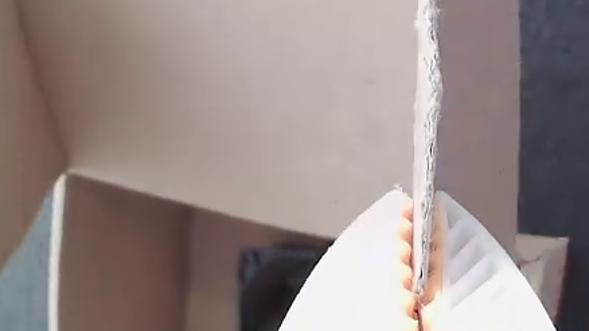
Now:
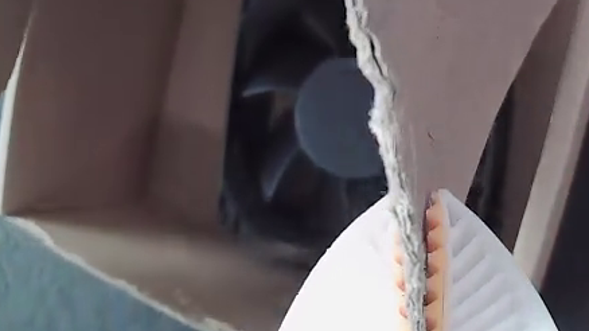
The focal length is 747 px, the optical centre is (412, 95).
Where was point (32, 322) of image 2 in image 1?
out of view
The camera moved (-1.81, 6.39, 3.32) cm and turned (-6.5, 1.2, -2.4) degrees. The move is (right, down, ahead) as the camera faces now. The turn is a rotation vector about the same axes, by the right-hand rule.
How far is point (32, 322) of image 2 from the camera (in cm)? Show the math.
Same point in image 1: out of view, so can't triangulate
Depth by eye ≈ 32.2 cm
